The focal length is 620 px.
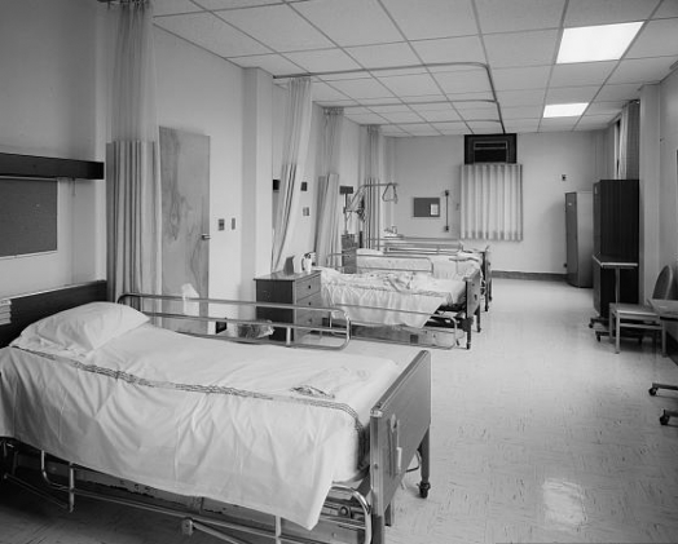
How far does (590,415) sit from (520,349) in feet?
6.57

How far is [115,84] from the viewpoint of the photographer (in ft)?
13.1

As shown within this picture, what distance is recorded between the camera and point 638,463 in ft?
11.6

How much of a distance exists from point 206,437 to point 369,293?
160 inches

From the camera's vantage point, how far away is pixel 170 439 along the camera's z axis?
8.38 ft

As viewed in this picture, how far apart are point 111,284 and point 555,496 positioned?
9.72 feet

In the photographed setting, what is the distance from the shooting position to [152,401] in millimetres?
2732

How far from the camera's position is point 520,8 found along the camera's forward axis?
4377 millimetres

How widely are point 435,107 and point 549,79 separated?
2.09 m

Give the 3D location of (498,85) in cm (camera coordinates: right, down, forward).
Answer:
(179, -209, 698)

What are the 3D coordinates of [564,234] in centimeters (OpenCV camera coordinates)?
(428, -71, 1184)

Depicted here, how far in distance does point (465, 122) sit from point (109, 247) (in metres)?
7.28

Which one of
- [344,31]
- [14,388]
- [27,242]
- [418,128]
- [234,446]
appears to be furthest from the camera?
[418,128]

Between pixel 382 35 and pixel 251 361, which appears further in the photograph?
pixel 382 35

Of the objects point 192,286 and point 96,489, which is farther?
point 192,286

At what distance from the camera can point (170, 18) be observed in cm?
465

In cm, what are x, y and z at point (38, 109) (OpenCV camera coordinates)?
(-180, -97, 368)

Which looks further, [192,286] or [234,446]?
[192,286]

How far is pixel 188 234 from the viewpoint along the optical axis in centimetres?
521

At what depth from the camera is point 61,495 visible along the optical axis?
2.89 meters

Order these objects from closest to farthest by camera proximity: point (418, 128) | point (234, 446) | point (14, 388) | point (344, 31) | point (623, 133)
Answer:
point (234, 446) < point (14, 388) < point (344, 31) < point (623, 133) < point (418, 128)

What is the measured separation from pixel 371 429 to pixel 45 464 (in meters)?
1.60

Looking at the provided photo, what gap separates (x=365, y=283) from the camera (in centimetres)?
669
